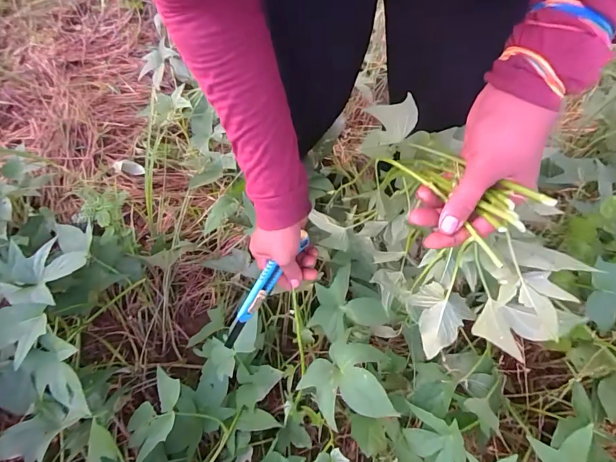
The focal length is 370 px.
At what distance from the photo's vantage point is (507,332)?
34.3cm

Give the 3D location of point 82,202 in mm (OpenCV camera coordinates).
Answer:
(-496, -63, 817)

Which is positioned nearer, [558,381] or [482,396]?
[482,396]

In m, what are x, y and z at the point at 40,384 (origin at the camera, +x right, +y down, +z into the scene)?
(-0.375, 0.215, 0.521)

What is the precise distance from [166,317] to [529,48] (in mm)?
693

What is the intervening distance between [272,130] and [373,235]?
0.785ft

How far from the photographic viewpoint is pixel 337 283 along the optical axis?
59.3 cm

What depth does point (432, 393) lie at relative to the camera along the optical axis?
0.538m

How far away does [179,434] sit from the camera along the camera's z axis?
0.578 metres

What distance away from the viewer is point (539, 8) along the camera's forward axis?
0.916ft

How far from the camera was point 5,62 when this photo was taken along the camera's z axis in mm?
991

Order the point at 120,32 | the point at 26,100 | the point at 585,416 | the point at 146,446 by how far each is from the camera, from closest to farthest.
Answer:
the point at 585,416
the point at 146,446
the point at 26,100
the point at 120,32

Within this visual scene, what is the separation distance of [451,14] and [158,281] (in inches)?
25.48

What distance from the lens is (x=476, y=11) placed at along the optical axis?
421 millimetres

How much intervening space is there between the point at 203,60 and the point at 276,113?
89 millimetres

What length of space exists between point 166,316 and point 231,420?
23.8cm

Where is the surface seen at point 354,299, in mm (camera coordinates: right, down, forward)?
(75, 110, 593)

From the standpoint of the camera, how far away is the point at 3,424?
605 millimetres

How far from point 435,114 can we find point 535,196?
0.771 ft

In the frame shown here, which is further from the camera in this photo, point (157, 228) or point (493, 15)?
point (157, 228)

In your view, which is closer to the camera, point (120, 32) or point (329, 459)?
point (329, 459)

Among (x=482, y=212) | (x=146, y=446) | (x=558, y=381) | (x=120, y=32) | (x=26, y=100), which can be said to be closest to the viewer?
(x=482, y=212)

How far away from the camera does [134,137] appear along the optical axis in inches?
34.67
